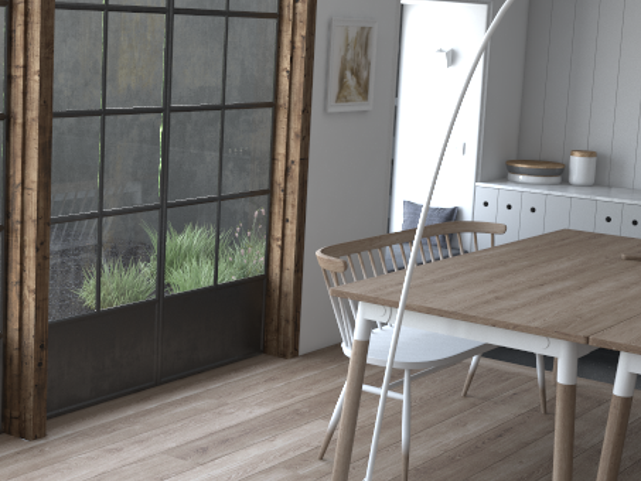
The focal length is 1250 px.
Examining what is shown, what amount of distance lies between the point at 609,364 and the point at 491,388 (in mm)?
1392

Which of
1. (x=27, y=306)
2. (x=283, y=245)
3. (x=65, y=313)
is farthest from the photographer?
(x=283, y=245)

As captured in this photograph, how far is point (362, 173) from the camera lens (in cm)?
669

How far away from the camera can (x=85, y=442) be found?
4.89 meters

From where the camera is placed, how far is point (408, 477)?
187 inches

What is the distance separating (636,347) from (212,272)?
8.42ft

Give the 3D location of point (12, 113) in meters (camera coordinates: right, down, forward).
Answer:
(-1.19, -0.49, 4.71)

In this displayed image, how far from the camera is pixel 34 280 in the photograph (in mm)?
4762

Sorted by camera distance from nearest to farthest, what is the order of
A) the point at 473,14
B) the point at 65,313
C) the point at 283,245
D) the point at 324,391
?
the point at 65,313, the point at 324,391, the point at 283,245, the point at 473,14

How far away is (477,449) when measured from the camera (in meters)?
5.14

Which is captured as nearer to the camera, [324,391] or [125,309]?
[125,309]

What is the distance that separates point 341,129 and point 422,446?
1954 millimetres

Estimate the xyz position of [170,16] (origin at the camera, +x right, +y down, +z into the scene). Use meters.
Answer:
(-0.66, -0.99, 5.43)

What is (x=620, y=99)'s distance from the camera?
309 inches

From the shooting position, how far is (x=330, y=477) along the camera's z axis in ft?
15.4

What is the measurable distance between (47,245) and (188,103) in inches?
45.4

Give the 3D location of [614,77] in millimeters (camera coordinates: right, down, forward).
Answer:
(1782, -1002, 7855)

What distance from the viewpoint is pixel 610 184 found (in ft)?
26.1

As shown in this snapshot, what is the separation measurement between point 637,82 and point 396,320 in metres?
4.18

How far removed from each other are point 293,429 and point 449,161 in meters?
3.10

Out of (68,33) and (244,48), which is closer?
(68,33)

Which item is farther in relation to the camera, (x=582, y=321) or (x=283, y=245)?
(x=283, y=245)

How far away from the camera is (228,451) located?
16.1 ft
